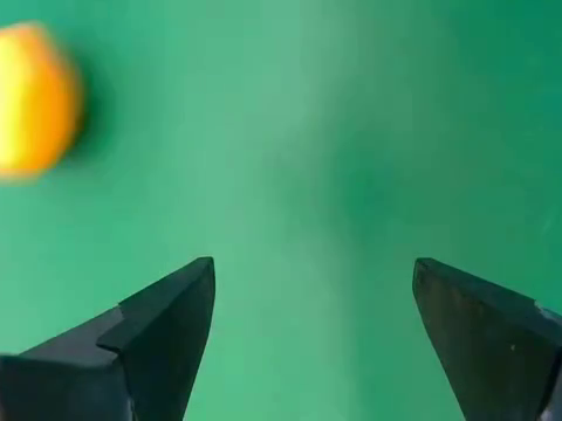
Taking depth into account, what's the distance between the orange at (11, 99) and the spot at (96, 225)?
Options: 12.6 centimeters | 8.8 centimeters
8.8 centimeters
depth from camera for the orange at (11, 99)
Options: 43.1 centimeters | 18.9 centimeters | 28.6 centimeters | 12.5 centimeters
18.9 centimeters
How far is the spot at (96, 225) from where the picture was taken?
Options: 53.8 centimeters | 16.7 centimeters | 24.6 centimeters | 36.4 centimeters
24.6 centimeters
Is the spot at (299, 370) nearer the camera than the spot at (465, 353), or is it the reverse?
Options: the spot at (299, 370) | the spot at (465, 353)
the spot at (465, 353)
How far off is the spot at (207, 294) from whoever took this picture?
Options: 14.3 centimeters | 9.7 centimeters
9.7 centimeters
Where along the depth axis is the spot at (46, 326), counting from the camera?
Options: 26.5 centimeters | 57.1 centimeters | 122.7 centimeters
26.5 centimeters
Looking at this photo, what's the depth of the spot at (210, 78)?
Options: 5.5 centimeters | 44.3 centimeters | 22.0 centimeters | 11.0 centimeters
22.0 centimeters
